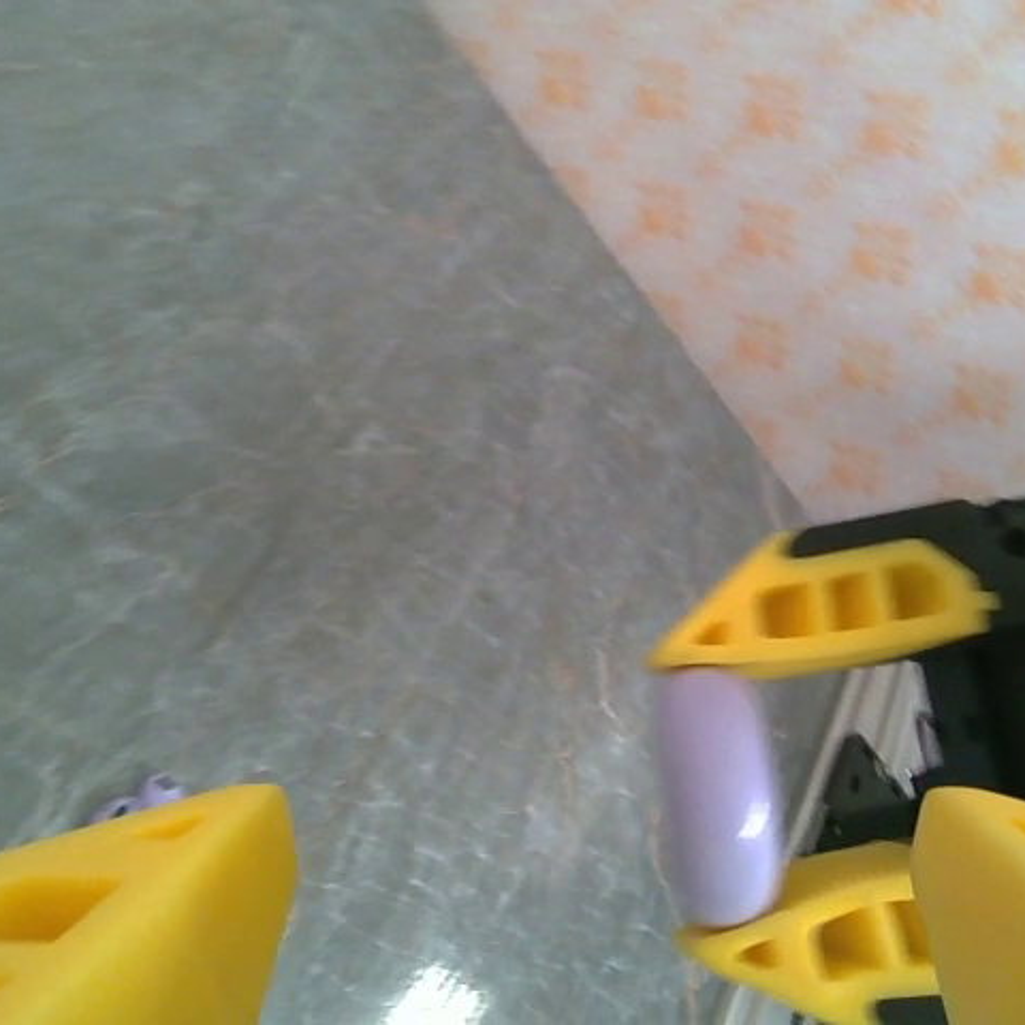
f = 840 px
Query: To get the lilac earbud at x=159, y=784 sliding away from the lilac disc at x=718, y=774, which side of it do I hit, left or right, camera view?
Result: Right
Query: If the picture stays fixed, which way must the frame move to put the lilac disc at x=718, y=774 in the centre, left or right?
Result: Right
